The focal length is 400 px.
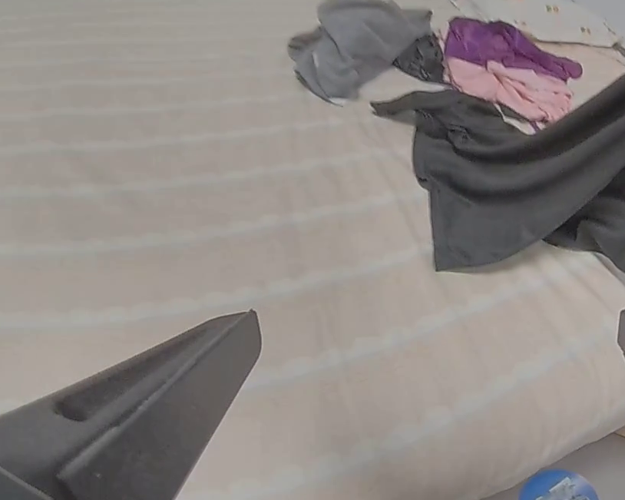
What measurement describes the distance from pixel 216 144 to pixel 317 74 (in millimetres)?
182

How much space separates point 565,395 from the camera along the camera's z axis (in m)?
0.299

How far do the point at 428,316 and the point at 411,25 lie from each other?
1.748ft

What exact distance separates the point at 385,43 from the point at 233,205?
15.30 inches

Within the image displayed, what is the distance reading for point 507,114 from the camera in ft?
1.853

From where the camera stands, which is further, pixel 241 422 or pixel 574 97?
pixel 574 97

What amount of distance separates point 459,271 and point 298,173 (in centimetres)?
20.9

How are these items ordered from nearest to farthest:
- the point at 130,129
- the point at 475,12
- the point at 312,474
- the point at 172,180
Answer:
the point at 312,474 → the point at 172,180 → the point at 130,129 → the point at 475,12

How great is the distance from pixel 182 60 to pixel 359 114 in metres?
0.317

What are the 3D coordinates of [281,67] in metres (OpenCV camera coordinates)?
(-0.063, -0.290, 0.621)

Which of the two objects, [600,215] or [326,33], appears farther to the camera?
[326,33]

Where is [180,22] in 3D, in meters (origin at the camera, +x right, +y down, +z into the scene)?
(-0.287, -0.422, 0.718)

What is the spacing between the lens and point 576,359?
1.032ft

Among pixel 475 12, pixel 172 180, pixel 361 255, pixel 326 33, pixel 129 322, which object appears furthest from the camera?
pixel 475 12

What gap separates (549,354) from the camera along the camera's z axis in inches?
12.58

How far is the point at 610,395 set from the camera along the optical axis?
297 mm

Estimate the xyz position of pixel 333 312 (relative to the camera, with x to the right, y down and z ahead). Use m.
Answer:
(0.017, 0.054, 0.358)

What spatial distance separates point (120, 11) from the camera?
742mm

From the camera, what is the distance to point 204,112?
52.8cm

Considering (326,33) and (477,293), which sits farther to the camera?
(326,33)

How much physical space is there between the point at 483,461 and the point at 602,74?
0.880m

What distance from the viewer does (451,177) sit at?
43.9cm

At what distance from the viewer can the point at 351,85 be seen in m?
0.544
